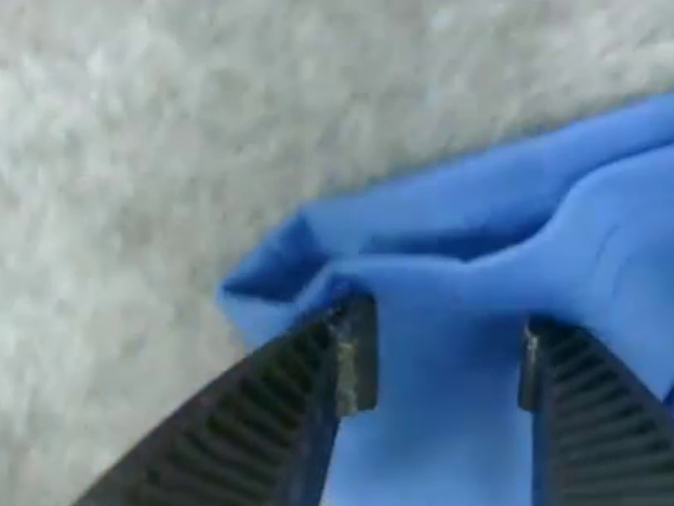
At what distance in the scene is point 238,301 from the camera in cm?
14.7

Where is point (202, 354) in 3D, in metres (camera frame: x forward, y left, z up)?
(0.157, 0.027, -0.020)

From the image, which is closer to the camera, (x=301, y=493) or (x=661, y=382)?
(x=301, y=493)

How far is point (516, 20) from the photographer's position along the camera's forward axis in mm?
124

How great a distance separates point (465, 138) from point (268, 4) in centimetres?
4.2

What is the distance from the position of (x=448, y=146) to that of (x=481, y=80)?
0.044ft

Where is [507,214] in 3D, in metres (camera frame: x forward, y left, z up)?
(0.129, -0.030, 0.007)

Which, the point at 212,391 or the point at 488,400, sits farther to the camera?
the point at 488,400

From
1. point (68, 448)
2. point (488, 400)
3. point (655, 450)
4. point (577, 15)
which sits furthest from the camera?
point (68, 448)

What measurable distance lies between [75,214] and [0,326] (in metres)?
0.029

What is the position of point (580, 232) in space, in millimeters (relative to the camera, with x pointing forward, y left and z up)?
(126, -42, 3)

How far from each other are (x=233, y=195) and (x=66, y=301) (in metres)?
0.040

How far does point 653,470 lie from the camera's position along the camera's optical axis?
0.089m

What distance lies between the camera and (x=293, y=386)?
10.9 centimetres

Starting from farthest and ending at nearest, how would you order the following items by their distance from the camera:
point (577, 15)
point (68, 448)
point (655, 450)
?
point (68, 448), point (577, 15), point (655, 450)

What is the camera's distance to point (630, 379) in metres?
0.107

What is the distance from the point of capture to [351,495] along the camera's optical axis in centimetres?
15.6

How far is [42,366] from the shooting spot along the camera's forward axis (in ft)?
0.527

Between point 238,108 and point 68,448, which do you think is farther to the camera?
point 68,448

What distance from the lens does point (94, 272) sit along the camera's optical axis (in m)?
0.151

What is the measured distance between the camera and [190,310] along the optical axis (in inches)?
6.02

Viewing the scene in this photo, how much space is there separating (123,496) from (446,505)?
0.085 m

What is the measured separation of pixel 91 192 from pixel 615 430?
0.101 metres
